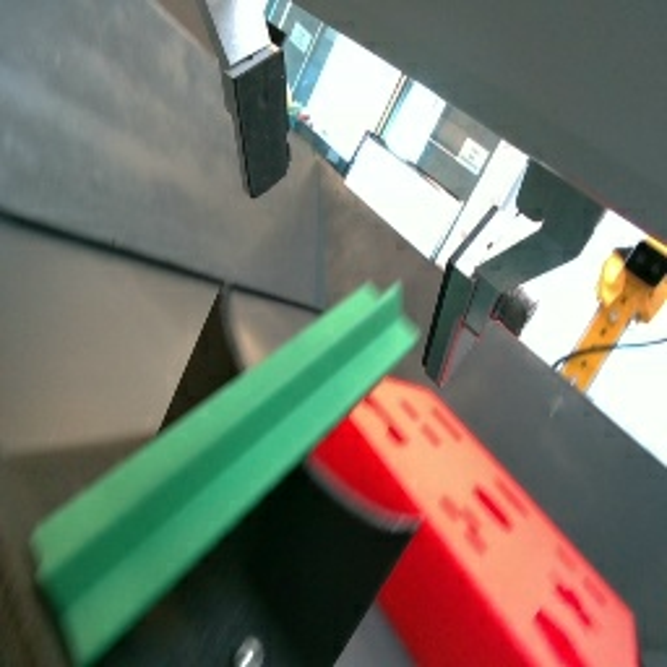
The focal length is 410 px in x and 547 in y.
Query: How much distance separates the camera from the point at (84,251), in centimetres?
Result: 30.6 centimetres
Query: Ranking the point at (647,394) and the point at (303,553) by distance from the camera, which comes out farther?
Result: The point at (647,394)
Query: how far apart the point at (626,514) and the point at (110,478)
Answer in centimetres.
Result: 54.5 centimetres
